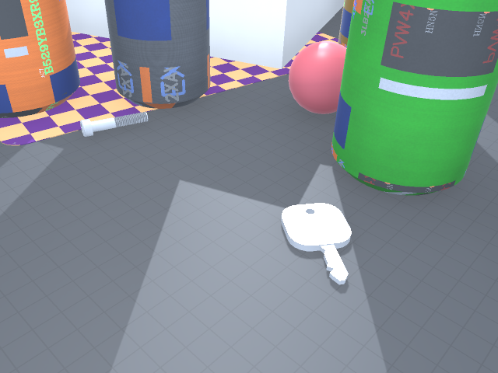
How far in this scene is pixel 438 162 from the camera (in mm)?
208

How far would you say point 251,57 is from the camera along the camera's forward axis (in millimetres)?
357

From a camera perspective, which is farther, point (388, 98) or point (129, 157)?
point (129, 157)

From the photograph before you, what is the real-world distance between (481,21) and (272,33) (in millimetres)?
188

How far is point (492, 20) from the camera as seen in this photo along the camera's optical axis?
174mm

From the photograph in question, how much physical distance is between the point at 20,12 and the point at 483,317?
0.255 metres

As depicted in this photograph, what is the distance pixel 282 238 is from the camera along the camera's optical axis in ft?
0.645

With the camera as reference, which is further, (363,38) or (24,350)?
(363,38)

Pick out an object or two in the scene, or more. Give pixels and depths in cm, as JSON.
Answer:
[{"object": "bolt", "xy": [111, 123], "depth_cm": 26.2}, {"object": "key", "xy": [319, 233], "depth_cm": 19.5}]

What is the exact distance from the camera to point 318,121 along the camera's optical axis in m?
0.285

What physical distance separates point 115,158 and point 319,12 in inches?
10.24

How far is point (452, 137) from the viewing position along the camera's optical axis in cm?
20.1

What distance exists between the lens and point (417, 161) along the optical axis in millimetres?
207

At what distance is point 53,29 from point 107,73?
0.072 metres

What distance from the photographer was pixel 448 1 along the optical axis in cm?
16.9

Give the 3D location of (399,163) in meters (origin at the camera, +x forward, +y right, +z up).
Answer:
(0.209, 0.067, 0.010)

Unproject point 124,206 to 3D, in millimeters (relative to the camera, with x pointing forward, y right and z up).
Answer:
(211, -55, -9)

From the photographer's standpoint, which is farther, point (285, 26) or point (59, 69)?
point (285, 26)
